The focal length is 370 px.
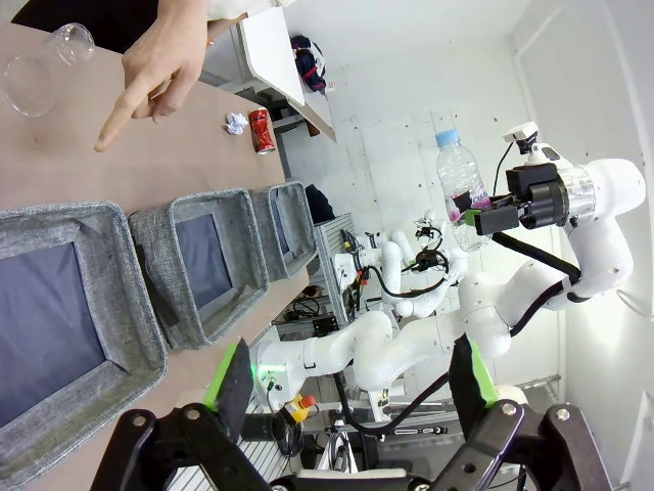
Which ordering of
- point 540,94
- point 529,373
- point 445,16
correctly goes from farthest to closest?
point 529,373, point 540,94, point 445,16

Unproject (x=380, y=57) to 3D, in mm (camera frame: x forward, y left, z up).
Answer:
(3325, -487, 1931)

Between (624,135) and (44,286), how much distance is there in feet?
8.472

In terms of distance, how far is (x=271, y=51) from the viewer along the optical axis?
1.298 metres

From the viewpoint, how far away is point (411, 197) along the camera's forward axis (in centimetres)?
355.0

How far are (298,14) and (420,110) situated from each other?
1.571 meters

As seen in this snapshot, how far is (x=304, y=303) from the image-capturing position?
257.5 cm

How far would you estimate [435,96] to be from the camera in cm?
330.8

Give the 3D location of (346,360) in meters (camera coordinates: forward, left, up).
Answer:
(1.011, -0.043, -0.306)

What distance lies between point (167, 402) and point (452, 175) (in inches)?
20.86

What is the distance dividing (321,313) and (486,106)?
8.286 ft

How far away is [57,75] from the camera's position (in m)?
0.366

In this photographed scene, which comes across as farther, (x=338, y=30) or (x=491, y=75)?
(x=491, y=75)

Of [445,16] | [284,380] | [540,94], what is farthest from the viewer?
[540,94]

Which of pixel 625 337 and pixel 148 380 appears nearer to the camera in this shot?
pixel 148 380

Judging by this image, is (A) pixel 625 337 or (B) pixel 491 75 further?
(B) pixel 491 75

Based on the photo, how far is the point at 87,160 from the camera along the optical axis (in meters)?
0.422

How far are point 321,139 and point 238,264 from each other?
3135mm

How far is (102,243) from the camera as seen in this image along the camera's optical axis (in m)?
0.410

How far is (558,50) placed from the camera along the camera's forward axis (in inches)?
82.94

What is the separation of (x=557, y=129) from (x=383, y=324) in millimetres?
2647

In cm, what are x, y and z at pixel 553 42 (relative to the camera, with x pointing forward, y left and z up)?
(213.5, -169.0, 159.5)

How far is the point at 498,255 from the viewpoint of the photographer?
11.202ft
